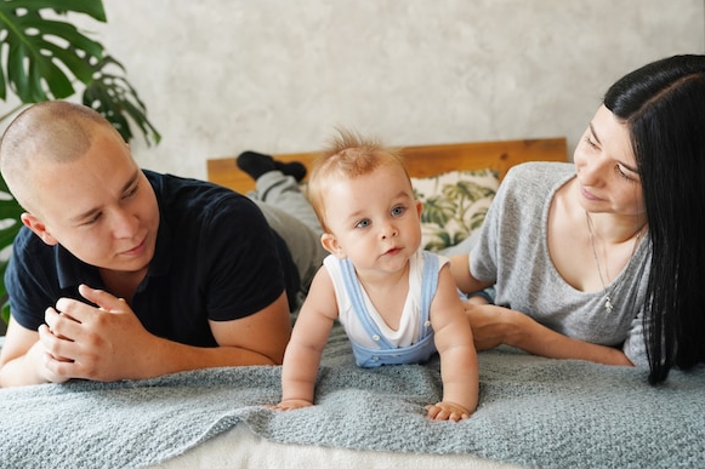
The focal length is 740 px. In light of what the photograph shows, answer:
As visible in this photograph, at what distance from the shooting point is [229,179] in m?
3.02

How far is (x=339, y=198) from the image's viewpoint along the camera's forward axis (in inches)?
48.1

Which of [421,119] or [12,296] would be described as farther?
[421,119]

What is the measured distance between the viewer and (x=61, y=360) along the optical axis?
1.26m

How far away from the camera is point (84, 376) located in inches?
49.8

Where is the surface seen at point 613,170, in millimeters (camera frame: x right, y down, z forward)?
(433, -107, 1242)

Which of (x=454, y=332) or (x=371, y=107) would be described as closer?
(x=454, y=332)

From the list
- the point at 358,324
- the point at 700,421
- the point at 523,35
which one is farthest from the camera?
the point at 523,35

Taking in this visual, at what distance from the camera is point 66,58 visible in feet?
6.95

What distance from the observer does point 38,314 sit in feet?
4.67

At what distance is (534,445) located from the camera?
106 cm

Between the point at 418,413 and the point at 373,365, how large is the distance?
0.26m

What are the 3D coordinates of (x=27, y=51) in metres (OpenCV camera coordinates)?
(-0.93, -0.53, 2.13)

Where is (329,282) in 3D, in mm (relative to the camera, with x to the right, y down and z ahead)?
(-41, 87, 1335)

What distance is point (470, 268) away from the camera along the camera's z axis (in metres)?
1.68

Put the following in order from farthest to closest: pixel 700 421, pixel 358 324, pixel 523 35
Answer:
pixel 523 35 > pixel 358 324 > pixel 700 421

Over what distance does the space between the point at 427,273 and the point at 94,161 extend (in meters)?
0.60

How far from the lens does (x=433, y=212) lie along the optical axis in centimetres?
250

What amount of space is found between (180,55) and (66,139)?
1868 mm

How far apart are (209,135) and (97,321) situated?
1893 mm

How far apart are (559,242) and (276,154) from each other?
1733mm

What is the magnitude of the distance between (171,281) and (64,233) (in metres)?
0.22

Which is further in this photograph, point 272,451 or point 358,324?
point 358,324
